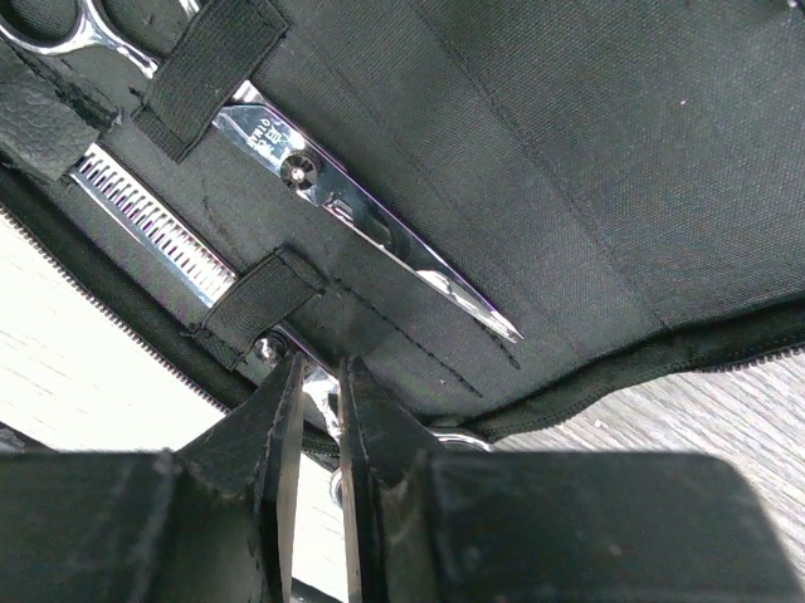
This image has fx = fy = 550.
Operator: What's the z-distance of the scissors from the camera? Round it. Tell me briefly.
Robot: It's about 0.12 meters away.
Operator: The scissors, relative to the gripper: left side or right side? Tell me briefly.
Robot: The answer is left.
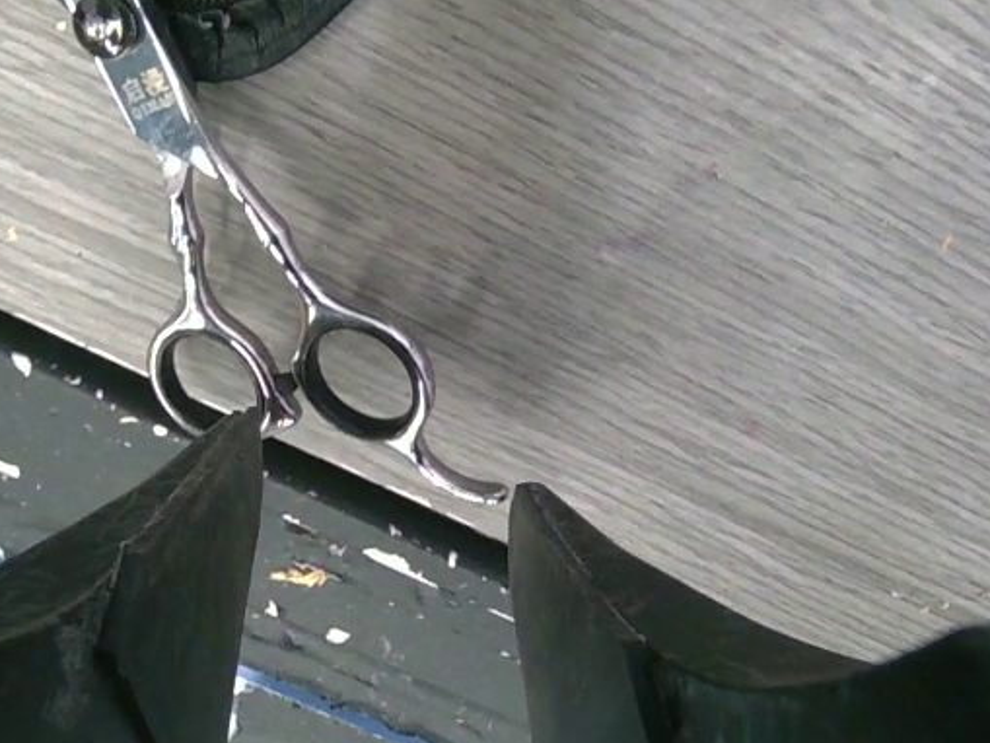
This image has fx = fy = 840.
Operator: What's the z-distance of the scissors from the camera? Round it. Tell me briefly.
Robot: It's about 0.12 meters away.
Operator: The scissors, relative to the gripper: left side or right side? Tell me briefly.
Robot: The answer is left.
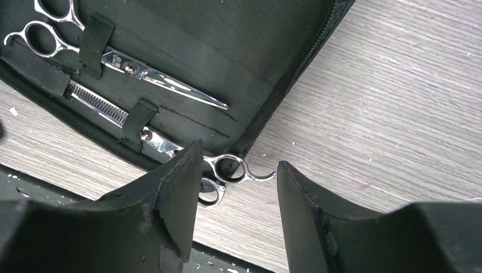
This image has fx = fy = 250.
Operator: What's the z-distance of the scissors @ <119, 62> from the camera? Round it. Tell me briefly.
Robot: It's about 0.17 meters away.
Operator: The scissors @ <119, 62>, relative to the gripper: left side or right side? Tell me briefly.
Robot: The answer is left.
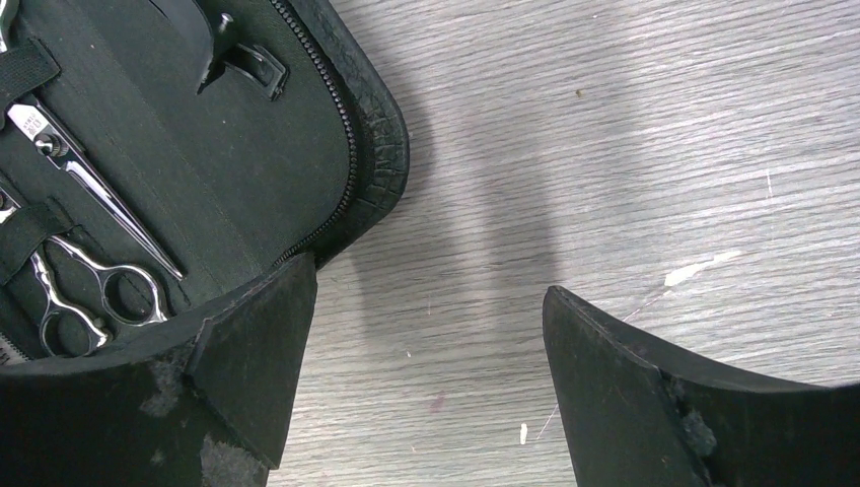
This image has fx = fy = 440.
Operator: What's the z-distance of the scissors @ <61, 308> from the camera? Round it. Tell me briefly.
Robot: It's about 0.18 meters away.
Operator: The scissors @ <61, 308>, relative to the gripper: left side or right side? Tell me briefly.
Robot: The answer is left.
